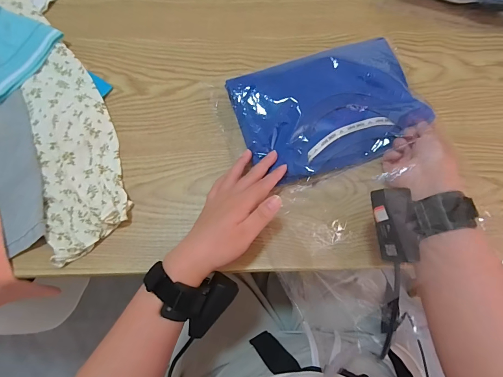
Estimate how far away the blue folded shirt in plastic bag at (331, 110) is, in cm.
39.1
